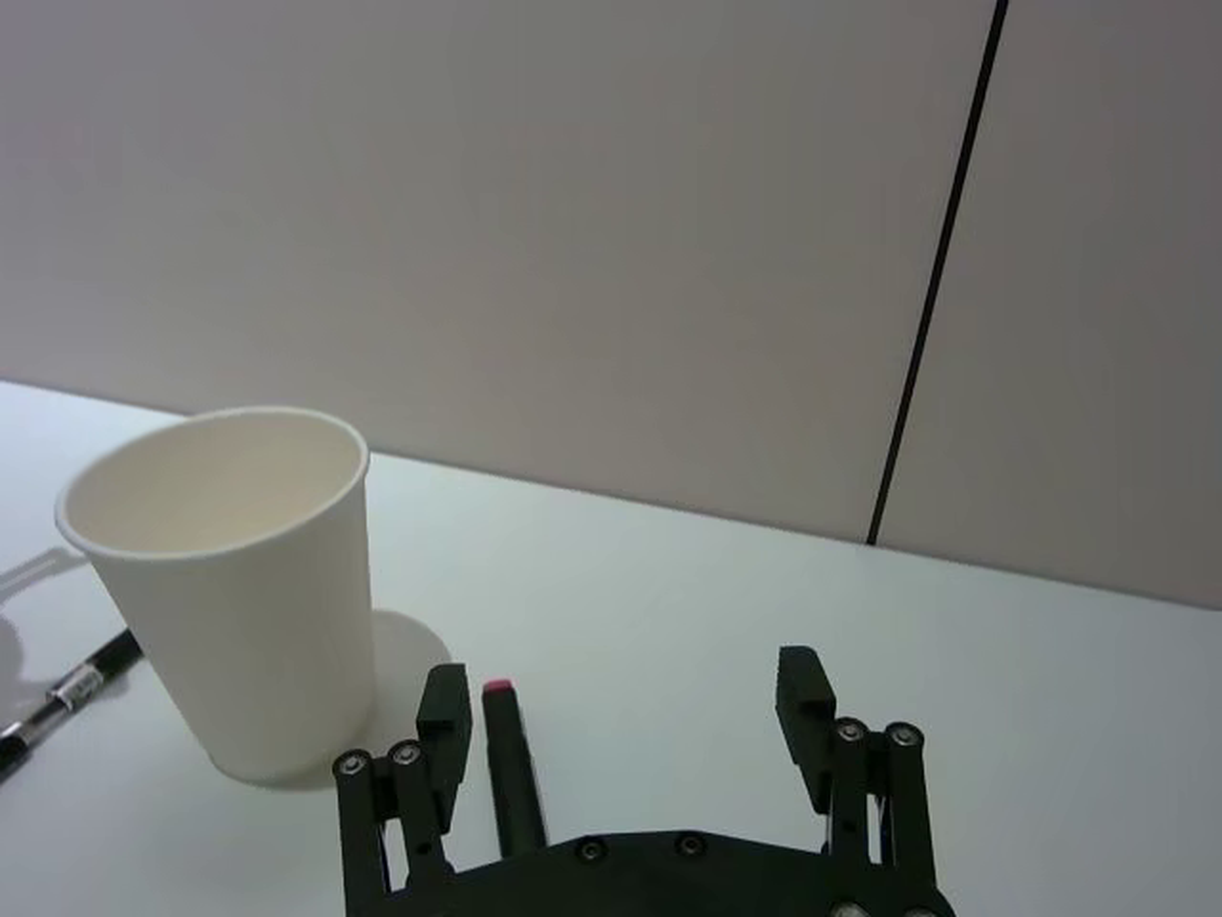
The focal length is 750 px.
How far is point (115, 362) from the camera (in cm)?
50.6
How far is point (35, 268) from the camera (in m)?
0.483
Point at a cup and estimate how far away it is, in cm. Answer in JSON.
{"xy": [218, 526], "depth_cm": 28.2}
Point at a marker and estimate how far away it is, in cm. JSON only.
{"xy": [516, 793], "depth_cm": 27.2}
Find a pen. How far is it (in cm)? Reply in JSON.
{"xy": [111, 660], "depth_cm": 31.1}
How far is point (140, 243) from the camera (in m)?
0.447
